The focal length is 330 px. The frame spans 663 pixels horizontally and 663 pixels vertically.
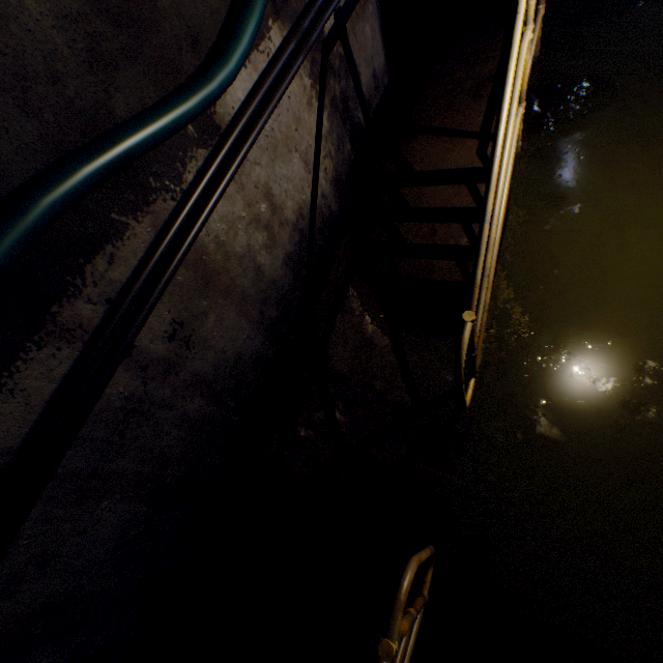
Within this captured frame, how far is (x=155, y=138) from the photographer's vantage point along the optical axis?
1.45 metres

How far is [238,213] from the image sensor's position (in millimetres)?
2121

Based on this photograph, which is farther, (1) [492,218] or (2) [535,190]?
(2) [535,190]

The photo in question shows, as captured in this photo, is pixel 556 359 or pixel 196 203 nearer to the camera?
pixel 196 203

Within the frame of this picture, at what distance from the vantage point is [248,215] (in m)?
2.20

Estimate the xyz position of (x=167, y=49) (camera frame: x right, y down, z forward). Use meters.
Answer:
(-0.77, -1.32, 1.55)

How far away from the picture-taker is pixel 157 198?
1646 millimetres

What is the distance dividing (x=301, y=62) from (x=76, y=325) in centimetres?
217

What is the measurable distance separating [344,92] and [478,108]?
119cm

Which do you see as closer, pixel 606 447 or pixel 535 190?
pixel 606 447

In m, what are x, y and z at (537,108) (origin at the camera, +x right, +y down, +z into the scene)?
(2.21, -2.40, 3.56)

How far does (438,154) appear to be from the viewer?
2844 millimetres

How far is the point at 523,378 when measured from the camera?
2.73 metres

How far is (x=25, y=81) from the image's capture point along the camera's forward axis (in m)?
1.14

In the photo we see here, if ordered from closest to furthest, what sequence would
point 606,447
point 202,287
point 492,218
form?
point 202,287 < point 492,218 < point 606,447

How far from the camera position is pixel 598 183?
10.7 ft

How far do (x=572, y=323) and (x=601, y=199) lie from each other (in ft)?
4.52

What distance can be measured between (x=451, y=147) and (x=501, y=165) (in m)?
0.93

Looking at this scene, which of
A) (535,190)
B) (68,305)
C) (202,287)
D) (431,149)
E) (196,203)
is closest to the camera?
(68,305)

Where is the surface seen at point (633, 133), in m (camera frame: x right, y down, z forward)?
(3.05, -2.01, 3.35)

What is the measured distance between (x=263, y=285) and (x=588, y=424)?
2596mm

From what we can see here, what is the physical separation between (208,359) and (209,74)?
1.54 m

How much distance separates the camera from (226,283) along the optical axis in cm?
213
